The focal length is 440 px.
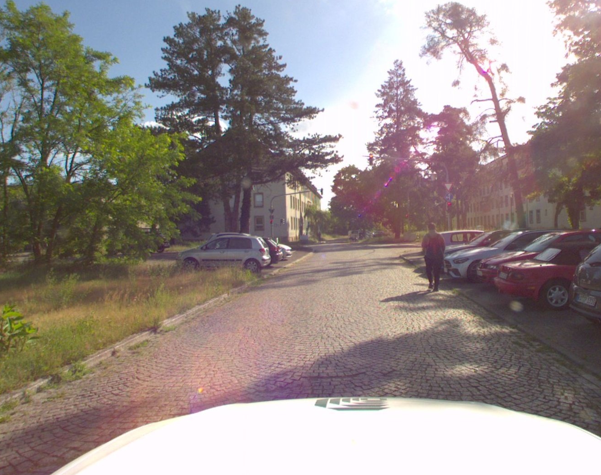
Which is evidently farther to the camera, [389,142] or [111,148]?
[389,142]

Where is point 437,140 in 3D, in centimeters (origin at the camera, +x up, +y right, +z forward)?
(1230, 1776, 5461)

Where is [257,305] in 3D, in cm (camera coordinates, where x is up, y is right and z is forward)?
(-145, -87, 973)

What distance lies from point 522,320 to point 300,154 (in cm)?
2808

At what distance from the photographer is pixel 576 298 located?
20.5ft

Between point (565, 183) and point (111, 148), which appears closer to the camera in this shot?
point (111, 148)

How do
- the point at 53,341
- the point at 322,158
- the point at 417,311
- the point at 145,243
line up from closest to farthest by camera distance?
the point at 53,341
the point at 417,311
the point at 145,243
the point at 322,158

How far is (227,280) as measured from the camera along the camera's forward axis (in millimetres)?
13235

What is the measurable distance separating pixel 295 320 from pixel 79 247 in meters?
12.4

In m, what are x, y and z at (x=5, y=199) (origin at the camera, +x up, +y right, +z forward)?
(1.55, -11.77, 19.17)

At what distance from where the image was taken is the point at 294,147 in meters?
39.7

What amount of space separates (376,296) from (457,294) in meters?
2.12

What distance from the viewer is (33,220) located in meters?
18.5

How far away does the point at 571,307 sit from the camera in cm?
640

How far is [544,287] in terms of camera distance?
25.7 ft

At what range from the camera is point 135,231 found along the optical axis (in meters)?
16.5

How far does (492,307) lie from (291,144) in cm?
3316

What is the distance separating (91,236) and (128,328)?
11615 millimetres

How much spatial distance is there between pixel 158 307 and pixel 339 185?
66.5 meters

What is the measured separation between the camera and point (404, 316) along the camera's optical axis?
773cm

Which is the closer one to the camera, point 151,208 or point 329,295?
point 329,295

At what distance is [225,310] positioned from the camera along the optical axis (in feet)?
31.4

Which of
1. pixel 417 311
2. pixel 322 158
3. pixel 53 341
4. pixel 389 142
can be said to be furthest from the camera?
pixel 389 142
